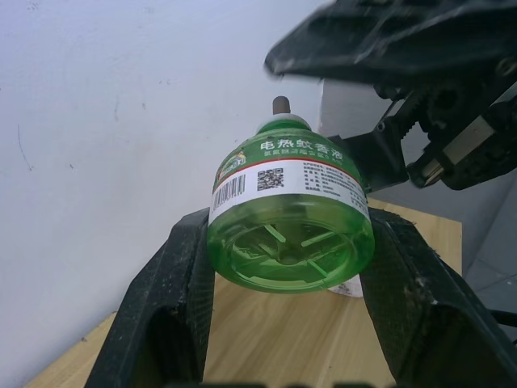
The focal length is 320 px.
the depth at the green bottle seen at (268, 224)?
The camera is separated from the green bottle seen at (268, 224) by 6.9 cm.

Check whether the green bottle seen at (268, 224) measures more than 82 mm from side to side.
no

